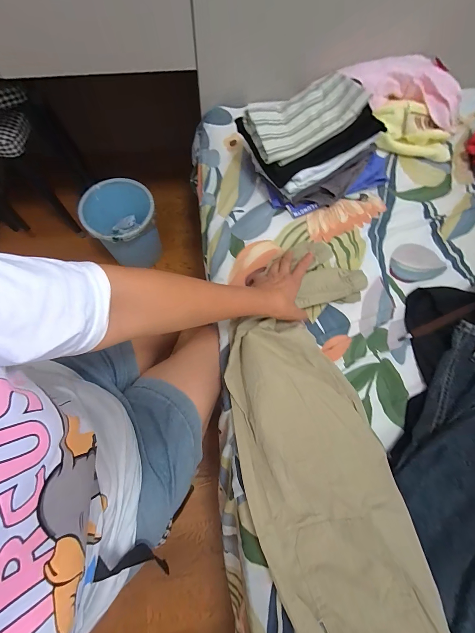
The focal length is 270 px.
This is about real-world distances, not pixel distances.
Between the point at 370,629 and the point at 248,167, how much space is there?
816 millimetres

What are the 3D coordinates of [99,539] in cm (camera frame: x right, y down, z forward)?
(-14.2, 22.9, 28.0)

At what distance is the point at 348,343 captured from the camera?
0.518m

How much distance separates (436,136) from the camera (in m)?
0.645

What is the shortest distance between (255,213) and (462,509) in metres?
0.618

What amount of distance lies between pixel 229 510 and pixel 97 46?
100.5 centimetres

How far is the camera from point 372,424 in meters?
0.477

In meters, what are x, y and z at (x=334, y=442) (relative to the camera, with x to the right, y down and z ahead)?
(0.150, 0.194, 0.424)

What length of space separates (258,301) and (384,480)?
32.4 cm

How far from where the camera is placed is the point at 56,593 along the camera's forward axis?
183mm

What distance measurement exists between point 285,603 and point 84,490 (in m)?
0.345

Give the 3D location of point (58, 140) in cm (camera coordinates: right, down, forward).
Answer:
(-58.9, -58.0, 90.6)

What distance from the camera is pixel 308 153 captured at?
0.549 meters

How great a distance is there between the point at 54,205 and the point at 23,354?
1.121m

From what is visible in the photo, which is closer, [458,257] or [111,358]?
[111,358]

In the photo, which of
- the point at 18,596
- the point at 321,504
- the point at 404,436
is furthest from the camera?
the point at 404,436

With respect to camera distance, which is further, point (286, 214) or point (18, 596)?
point (286, 214)

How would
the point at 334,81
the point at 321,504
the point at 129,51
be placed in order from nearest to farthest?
the point at 321,504, the point at 334,81, the point at 129,51

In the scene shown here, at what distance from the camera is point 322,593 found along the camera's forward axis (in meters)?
0.383

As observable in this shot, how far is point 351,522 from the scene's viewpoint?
399mm

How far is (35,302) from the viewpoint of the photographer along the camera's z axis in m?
0.218

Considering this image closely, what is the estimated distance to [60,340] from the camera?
0.233m

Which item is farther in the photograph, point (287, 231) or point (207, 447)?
point (207, 447)
